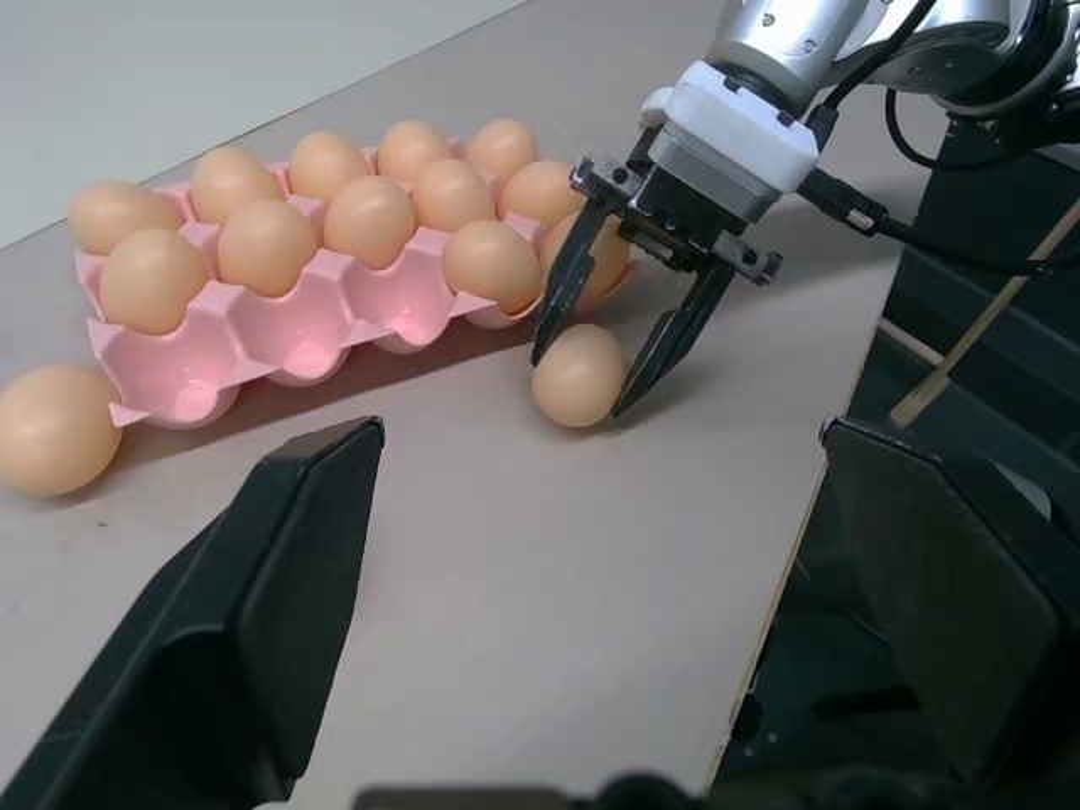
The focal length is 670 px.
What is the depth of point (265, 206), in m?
0.27
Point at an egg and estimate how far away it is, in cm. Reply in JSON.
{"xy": [58, 431], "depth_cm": 21.7}
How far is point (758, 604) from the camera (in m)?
0.24
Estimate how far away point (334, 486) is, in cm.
8.2
